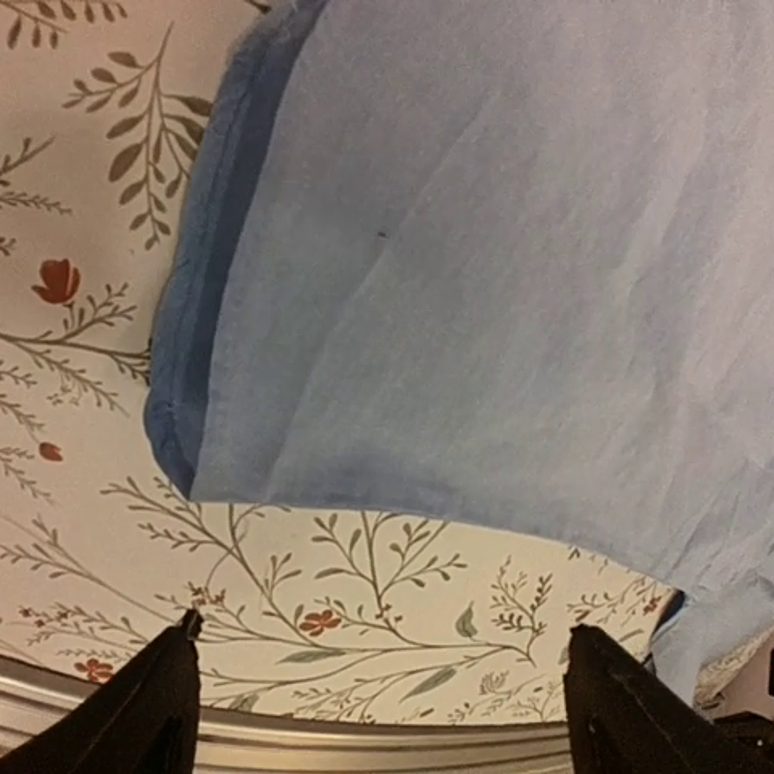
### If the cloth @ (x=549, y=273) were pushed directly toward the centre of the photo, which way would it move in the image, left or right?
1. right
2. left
2

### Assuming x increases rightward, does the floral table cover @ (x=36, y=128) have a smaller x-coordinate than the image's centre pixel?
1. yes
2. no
1

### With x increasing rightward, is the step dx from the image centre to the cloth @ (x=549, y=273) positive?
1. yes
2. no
1

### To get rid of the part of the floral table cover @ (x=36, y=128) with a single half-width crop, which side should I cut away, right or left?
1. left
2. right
1

